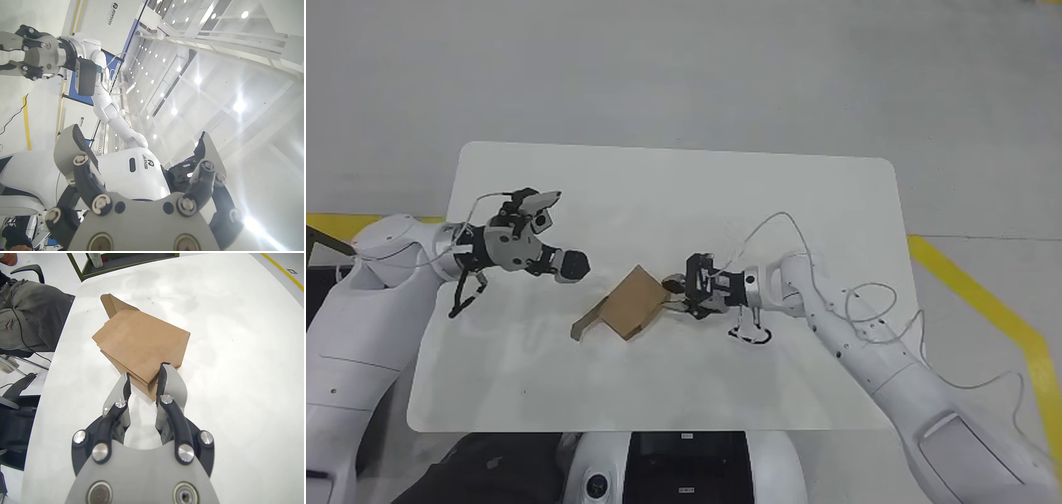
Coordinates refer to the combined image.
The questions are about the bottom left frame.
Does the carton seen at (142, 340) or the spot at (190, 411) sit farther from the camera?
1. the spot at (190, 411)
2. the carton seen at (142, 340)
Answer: 1
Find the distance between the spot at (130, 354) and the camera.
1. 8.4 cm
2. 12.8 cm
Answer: 2
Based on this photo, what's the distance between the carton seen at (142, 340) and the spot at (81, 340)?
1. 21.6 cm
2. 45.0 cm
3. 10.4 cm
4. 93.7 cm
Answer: 1
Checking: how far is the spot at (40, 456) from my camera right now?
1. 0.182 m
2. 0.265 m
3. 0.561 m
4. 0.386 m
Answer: 1
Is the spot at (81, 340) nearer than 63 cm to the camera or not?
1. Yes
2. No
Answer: 1
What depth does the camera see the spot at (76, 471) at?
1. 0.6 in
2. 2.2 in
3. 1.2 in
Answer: 2
